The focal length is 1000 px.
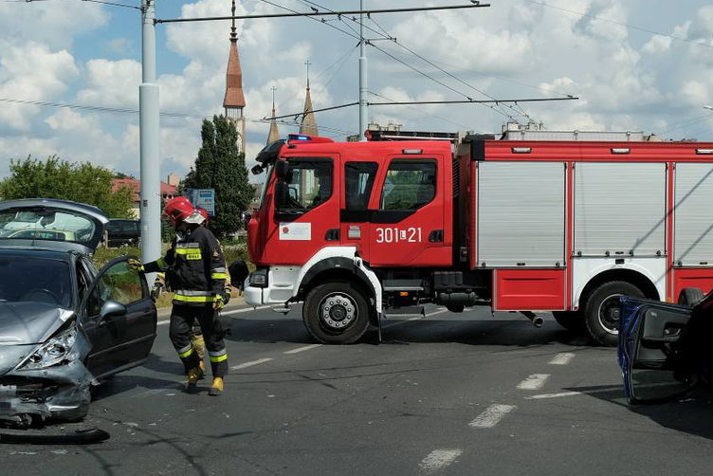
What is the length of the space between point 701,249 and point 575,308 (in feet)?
6.25

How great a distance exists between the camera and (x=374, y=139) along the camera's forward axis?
14692 millimetres

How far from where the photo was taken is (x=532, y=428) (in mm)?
8066

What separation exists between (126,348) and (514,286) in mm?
5840

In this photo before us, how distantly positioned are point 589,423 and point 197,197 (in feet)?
61.5

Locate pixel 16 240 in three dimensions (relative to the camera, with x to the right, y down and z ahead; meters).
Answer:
(-3.93, 0.04, 12.06)

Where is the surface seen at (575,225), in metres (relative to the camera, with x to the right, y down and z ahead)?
(2.98, -0.18, 13.42)

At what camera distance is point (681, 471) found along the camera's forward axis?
6.56 meters

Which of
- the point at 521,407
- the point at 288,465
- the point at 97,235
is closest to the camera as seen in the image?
the point at 288,465

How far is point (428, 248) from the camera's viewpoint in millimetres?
13816

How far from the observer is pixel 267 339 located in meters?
14.7

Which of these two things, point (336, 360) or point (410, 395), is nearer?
point (410, 395)

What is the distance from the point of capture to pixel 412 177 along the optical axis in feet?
45.4

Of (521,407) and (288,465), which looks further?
(521,407)

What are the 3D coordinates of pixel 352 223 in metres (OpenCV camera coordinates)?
(-0.05, -0.20, 13.84)

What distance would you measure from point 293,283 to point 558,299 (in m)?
3.65

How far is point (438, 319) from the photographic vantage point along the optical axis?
698 inches

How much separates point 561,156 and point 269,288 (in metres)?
4.39

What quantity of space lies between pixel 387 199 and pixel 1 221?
4869 millimetres

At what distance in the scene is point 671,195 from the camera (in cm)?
1342

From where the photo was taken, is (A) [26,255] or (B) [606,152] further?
(B) [606,152]

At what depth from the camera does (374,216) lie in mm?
13783

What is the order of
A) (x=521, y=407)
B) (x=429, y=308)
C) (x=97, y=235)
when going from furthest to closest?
(x=429, y=308) > (x=97, y=235) > (x=521, y=407)
